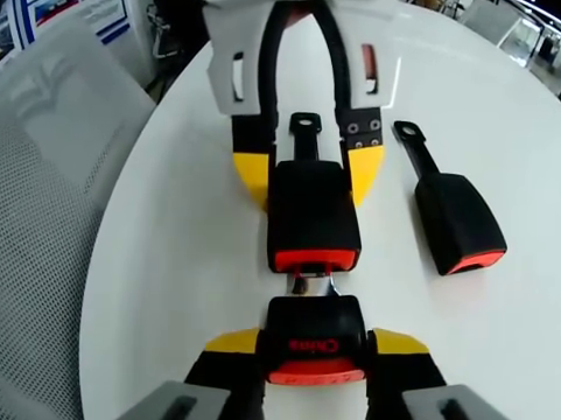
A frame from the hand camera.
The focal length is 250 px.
Answer this for the image: point <330, 341> closer to the camera than point <109, 333>? True or false?
=> True.
Distance of point <287, 342> from the lens? Use millimetres. Just the number.
=> 103
Okay, how far behind point <339, 100> does point <386, 125> sit? Use millimetres. Just the number.
=> 100
